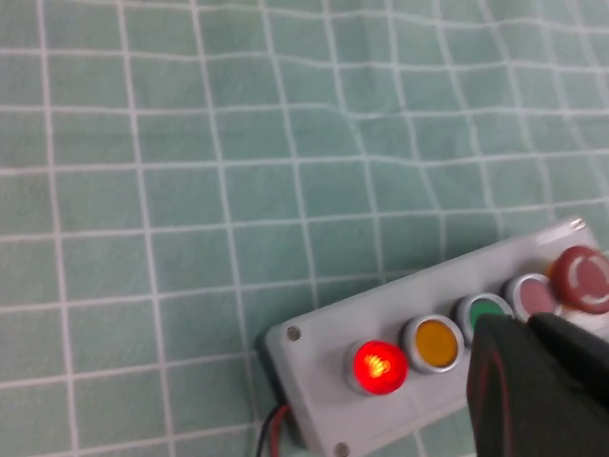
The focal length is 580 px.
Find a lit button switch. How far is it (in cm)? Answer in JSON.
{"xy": [380, 367], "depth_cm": 25.9}
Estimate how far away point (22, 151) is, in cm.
32.8
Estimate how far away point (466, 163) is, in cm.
40.5
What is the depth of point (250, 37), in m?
0.389
